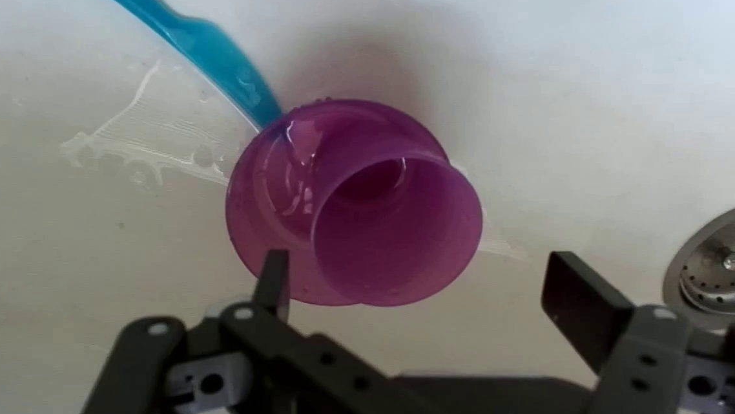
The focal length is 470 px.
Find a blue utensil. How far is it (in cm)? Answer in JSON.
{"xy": [212, 52], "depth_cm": 25.0}
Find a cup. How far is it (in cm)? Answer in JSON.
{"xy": [398, 239], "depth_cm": 26.9}
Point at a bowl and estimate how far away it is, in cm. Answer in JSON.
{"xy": [256, 228], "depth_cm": 27.5}
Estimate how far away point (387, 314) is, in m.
0.339
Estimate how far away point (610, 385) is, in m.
0.084
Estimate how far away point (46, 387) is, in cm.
35.9
